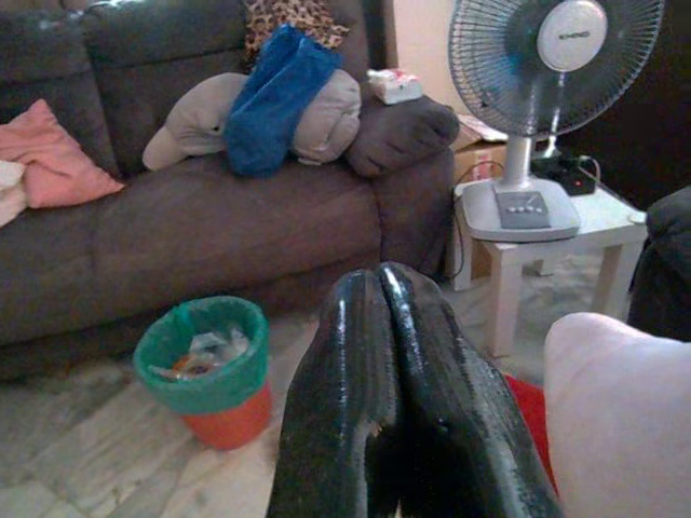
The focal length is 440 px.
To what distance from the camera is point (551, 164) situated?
1061 millimetres

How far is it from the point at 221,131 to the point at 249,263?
0.418m

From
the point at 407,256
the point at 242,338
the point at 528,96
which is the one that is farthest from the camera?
the point at 407,256

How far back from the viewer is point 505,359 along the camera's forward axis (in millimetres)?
1015

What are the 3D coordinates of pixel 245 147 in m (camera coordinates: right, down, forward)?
(-0.239, -0.252, 1.001)

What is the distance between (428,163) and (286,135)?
336 mm

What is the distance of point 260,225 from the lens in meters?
0.974

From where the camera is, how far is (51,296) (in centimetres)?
92.2

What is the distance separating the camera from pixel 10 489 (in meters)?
0.894

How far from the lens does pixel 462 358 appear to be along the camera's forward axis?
0.213ft

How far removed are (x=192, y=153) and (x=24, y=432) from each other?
789mm

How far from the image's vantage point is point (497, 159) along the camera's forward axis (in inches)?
44.20

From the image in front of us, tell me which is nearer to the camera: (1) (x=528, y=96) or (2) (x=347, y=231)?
(1) (x=528, y=96)

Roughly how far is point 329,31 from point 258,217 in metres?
0.669

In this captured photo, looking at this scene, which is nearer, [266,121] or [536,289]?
[266,121]

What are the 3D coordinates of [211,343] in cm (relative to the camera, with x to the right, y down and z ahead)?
(-27.4, 17.1, 86.1)

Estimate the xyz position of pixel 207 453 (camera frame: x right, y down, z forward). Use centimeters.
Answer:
(-29.9, 41.5, 91.6)

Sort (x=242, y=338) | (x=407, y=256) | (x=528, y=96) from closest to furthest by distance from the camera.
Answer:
(x=528, y=96) < (x=242, y=338) < (x=407, y=256)

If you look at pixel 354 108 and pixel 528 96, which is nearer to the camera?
pixel 528 96

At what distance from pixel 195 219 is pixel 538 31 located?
2.452 feet

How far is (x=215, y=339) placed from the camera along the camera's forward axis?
2.835ft

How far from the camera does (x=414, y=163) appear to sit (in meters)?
0.997
